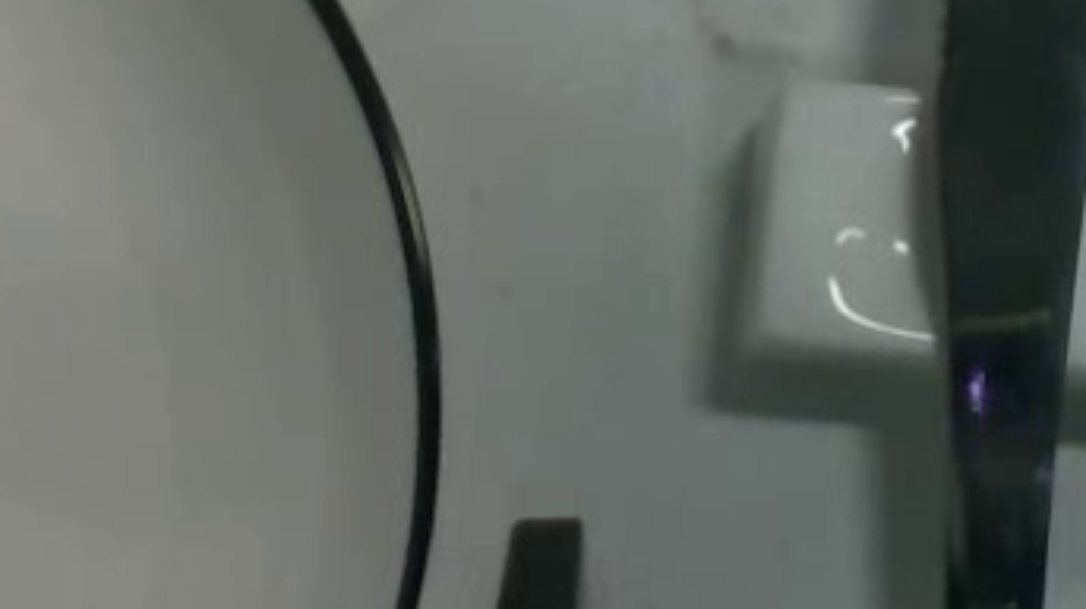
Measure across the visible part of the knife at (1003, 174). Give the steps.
Actual size ≈ 1.6 cm
Endpoints: (937, 170), (1085, 181)
Size in the image = √((1085 - 937)² + (181 - 170)²) = 148 px
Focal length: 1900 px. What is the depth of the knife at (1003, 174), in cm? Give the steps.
Depth = focal length × actual size / size in the image = 1900 × 1.6 / 148 = 20.5 cm
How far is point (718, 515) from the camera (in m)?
0.215
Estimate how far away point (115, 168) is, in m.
0.218
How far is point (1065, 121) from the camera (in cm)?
20.6
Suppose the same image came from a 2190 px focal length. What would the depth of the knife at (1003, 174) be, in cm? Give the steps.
Depth = focal length × actual size / size in the image = 2190 × 1.6 / 148 = 23.7 cm
